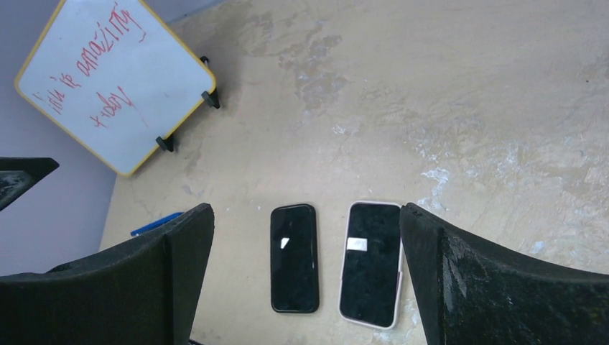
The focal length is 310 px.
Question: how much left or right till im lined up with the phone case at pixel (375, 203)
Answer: Right: 9 centimeters

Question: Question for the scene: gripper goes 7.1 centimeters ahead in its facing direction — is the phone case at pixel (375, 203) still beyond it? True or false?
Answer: True

